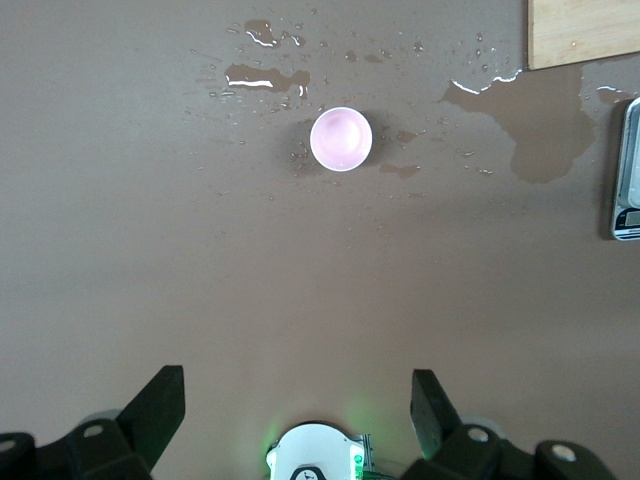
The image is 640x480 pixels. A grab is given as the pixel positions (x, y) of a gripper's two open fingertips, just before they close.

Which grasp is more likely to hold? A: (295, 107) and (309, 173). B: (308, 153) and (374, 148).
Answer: B

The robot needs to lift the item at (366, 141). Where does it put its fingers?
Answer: [[308, 148], [373, 127]]

